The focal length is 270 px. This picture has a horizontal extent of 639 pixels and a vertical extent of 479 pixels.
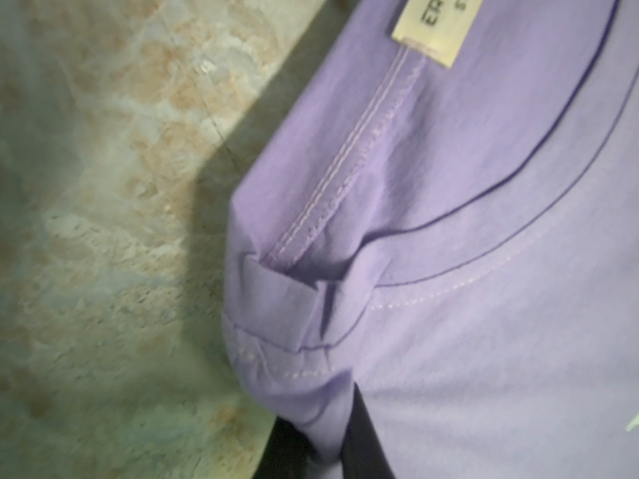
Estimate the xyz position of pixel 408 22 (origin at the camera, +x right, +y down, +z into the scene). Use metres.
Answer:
(0.023, -0.053, 0.070)

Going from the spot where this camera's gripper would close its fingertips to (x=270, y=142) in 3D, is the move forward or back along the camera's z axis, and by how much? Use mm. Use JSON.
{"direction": "back", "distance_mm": 18}

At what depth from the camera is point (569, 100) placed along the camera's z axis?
79 millimetres

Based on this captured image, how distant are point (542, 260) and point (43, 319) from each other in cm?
15.6

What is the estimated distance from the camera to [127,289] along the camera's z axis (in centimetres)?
8.1

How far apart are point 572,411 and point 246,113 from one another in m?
0.16

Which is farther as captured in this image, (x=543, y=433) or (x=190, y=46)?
(x=543, y=433)

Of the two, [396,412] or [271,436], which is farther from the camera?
[396,412]

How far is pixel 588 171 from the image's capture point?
84 millimetres

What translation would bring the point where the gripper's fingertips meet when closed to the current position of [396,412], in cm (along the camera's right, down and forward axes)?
(2.6, 0.6, -0.2)

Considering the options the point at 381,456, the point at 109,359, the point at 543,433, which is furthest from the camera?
the point at 543,433

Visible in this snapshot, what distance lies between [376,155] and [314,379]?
61 mm

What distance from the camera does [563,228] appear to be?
0.287ft

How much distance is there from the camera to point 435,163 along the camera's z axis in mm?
75

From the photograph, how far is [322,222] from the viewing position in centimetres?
7.8

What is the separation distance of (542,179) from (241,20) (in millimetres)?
99

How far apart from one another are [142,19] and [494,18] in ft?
0.30

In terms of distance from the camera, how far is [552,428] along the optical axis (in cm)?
10.8

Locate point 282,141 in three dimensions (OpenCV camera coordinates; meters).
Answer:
(-0.010, -0.026, 0.077)

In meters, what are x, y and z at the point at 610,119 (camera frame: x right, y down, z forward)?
(0.090, -0.035, 0.082)

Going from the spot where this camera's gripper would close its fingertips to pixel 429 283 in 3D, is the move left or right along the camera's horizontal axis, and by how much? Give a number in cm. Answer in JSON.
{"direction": "right", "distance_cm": 3.3}

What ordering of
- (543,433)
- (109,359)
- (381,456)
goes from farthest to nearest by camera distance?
(543,433) → (109,359) → (381,456)

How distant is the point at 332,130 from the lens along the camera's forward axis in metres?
0.07

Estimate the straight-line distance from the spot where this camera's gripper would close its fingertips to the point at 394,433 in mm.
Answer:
30

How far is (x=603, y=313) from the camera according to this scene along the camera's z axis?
0.327ft
